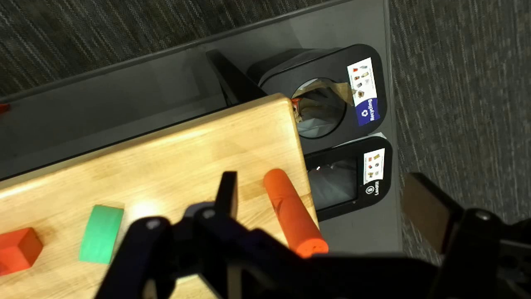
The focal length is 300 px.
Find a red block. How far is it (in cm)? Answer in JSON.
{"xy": [21, 249], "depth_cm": 36.1}
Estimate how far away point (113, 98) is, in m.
1.247
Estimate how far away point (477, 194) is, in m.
2.042
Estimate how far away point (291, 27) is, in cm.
133.1
